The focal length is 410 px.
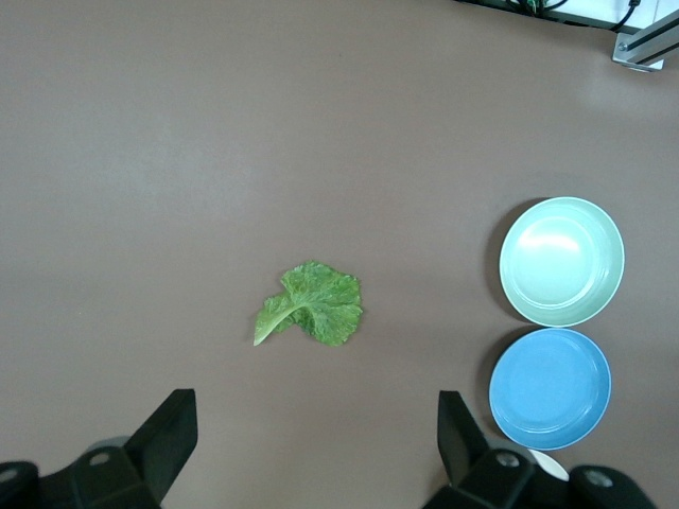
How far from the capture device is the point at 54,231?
583mm

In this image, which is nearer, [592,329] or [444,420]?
[444,420]

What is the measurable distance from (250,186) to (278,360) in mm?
264

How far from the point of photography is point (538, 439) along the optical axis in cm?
65.6

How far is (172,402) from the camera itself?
0.448 feet

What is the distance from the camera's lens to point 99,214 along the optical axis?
58.6cm

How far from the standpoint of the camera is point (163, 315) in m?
0.61

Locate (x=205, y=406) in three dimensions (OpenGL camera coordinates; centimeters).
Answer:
(-21.0, -22.5, -62.5)

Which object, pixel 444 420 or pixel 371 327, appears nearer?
pixel 444 420

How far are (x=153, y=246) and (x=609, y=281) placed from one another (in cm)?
69.3

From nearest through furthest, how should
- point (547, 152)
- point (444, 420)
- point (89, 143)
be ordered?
point (444, 420), point (89, 143), point (547, 152)

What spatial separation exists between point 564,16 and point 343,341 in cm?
58.7

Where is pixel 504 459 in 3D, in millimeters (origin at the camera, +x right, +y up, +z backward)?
(41, -51, -104)

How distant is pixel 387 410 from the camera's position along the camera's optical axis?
2.124ft

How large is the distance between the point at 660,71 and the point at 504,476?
777mm

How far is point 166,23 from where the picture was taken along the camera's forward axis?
22.37 inches

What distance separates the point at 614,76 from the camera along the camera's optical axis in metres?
0.62

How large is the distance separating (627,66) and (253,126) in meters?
0.58

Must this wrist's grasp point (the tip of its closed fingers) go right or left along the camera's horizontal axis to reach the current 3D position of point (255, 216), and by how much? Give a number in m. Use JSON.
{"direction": "left", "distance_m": 0.118}

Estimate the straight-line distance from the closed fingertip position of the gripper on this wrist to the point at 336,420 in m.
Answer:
0.52

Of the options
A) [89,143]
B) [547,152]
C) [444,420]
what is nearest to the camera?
[444,420]

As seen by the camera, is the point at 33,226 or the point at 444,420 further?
the point at 33,226

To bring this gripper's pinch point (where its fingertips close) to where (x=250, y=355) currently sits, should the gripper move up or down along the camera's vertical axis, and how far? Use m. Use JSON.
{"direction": "down", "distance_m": 0.084}

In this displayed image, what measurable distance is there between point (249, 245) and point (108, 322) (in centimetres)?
23.7

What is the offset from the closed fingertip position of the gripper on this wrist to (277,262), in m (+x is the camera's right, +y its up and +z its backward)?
(-0.087, 0.057, -0.448)

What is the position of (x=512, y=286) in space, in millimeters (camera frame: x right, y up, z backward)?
(261, -43, -630)

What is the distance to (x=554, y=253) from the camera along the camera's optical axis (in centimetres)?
63.5
